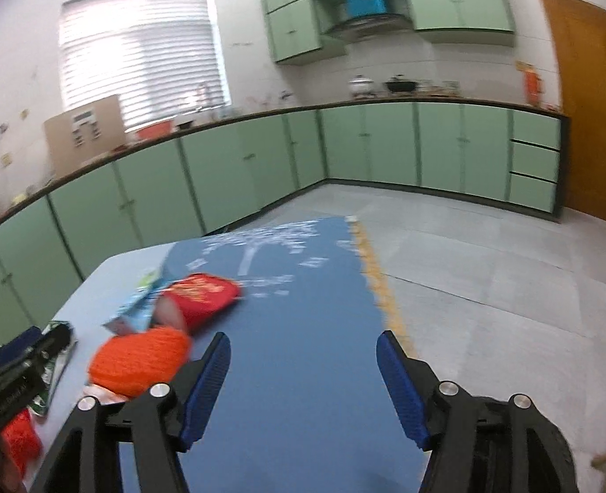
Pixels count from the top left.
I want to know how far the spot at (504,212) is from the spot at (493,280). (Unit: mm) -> 949
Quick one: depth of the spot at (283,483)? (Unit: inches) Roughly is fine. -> 5
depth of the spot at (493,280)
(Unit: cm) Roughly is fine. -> 100
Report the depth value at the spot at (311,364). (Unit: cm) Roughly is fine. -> 22
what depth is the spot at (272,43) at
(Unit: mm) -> 2382
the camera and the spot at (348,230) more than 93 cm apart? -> No
